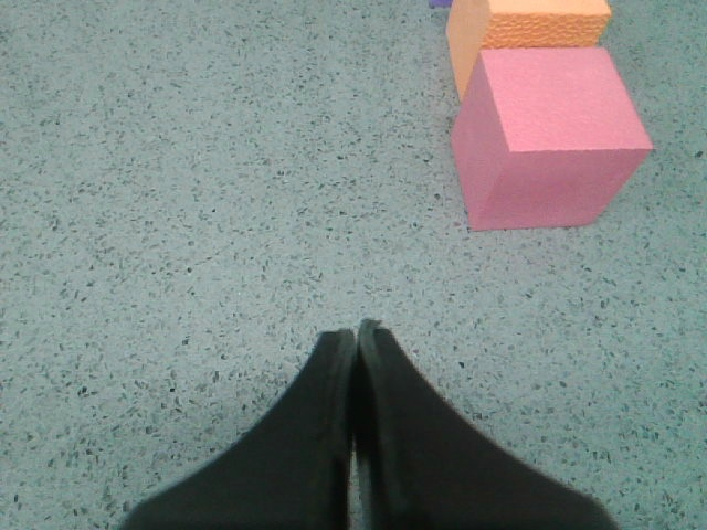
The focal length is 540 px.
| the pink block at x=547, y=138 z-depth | 22 centimeters |
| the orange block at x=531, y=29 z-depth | 26 centimeters |
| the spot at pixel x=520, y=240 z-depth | 26 centimeters |
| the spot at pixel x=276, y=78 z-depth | 30 centimeters |
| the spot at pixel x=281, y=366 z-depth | 22 centimeters |
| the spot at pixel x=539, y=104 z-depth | 23 centimeters |
